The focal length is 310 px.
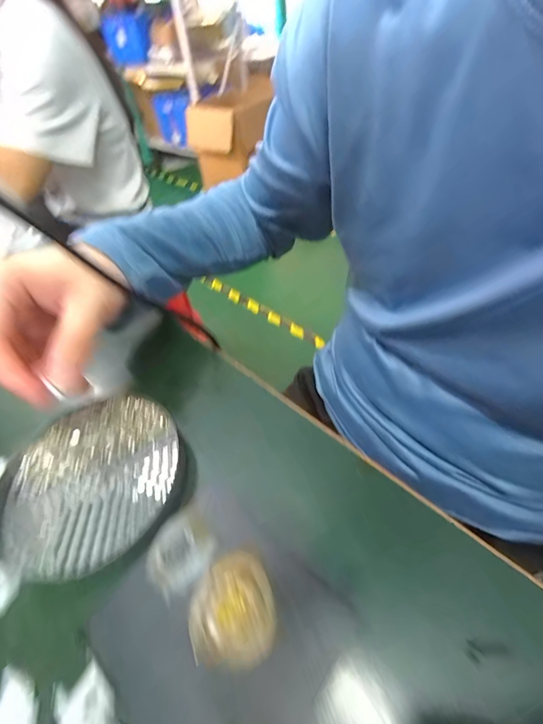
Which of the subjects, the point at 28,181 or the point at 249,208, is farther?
the point at 28,181

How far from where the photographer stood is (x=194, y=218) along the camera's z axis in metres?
0.32

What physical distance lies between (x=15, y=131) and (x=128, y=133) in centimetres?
28.1

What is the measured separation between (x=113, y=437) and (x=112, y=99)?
77.1 cm

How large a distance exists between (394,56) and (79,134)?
2.085 ft

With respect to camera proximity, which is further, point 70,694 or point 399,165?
point 399,165

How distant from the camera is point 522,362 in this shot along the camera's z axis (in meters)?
0.20

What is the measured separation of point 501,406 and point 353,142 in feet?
0.74

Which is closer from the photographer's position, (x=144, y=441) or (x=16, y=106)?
(x=144, y=441)

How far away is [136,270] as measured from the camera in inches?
9.27

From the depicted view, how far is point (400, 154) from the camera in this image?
20.4cm

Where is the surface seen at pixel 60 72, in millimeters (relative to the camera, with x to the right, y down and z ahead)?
(-365, -501, 535)

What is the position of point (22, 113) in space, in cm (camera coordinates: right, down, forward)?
(-40.1, -40.0, 49.8)

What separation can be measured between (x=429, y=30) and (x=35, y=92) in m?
0.63

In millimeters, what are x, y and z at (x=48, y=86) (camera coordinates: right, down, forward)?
(-370, -457, 512)

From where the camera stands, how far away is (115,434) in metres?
0.22

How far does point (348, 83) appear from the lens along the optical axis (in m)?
0.20

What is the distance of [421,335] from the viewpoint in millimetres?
248

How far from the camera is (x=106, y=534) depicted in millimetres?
185

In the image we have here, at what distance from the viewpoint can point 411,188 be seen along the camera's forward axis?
0.21 m

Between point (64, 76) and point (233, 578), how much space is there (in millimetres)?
798

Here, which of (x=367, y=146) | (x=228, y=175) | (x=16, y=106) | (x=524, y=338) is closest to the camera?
(x=524, y=338)

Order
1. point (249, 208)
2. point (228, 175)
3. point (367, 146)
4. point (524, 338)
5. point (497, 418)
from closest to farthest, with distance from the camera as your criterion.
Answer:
point (524, 338)
point (367, 146)
point (497, 418)
point (249, 208)
point (228, 175)
